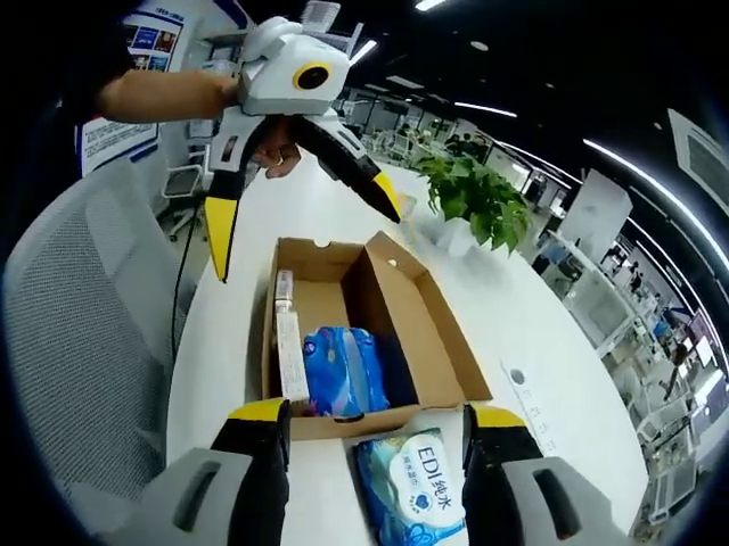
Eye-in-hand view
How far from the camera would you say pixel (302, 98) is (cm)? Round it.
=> Somewhere near 13 centimeters.
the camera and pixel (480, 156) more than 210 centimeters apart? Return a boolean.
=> true
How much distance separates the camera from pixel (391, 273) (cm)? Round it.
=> About 42 centimeters.
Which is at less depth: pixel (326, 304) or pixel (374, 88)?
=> Looks like pixel (326, 304).
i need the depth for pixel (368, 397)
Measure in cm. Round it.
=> Close to 25 centimeters.
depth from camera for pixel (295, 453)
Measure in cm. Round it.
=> Its depth is about 22 centimeters.
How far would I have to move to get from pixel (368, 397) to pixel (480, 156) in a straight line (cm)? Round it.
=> ~677 centimeters
